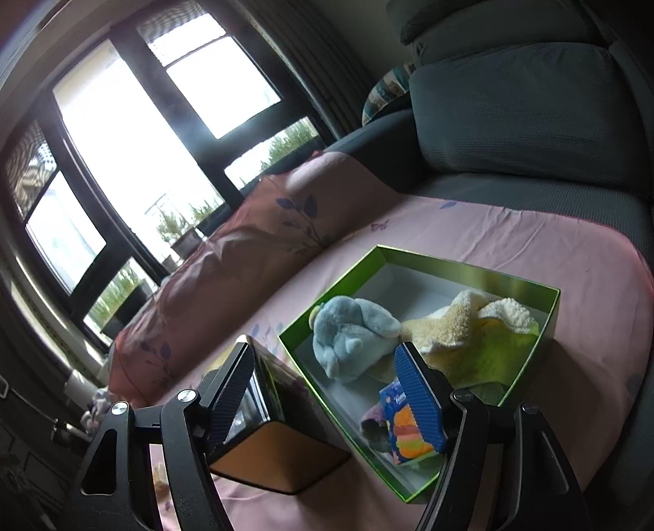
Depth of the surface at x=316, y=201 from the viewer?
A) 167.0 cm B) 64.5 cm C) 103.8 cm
B
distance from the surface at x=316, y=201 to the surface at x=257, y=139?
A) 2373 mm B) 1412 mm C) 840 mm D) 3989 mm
C
